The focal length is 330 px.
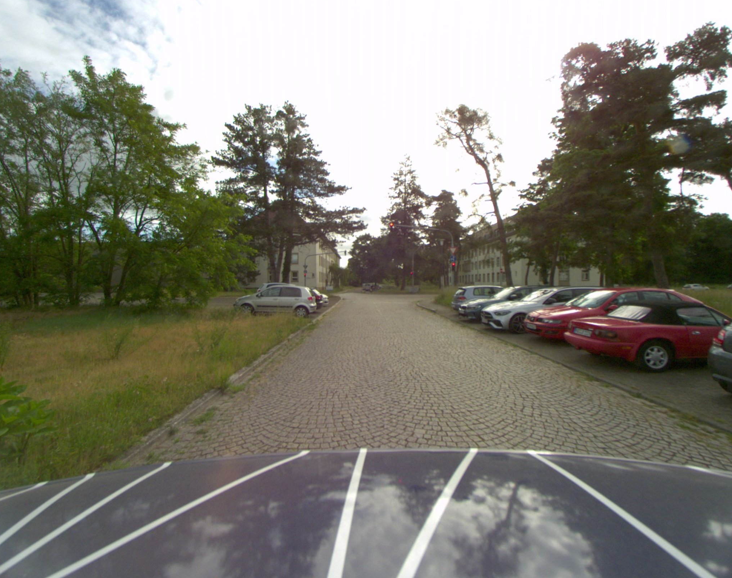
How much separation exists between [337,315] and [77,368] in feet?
39.2

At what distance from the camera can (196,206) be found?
1194 cm

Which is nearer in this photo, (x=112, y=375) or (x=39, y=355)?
(x=112, y=375)

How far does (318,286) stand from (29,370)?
5902cm

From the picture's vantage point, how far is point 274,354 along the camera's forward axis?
7790 millimetres

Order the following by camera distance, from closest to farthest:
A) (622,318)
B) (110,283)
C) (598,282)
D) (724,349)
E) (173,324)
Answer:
(724,349) → (622,318) → (173,324) → (110,283) → (598,282)

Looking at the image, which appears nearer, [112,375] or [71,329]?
[112,375]

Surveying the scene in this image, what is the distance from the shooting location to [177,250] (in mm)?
14409

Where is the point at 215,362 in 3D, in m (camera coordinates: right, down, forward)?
(-2.72, 1.33, 5.95)

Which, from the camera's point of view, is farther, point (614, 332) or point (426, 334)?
point (426, 334)

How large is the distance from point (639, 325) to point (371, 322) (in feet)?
29.7

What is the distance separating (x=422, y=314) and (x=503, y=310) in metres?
7.60

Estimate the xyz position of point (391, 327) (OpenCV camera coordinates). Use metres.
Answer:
(0.98, 1.43, 12.15)

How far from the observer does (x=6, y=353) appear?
5748 mm

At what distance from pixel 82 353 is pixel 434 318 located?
13.4 m

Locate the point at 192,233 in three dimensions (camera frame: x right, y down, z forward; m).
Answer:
(-7.27, -2.36, 13.72)

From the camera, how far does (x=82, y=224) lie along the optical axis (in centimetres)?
1255

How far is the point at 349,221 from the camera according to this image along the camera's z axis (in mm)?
35364

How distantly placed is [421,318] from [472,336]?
16.2 ft

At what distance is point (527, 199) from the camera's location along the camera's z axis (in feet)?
131

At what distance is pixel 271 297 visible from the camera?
633 inches

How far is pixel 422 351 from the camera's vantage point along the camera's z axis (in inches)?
320

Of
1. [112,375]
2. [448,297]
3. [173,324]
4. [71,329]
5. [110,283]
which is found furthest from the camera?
[448,297]
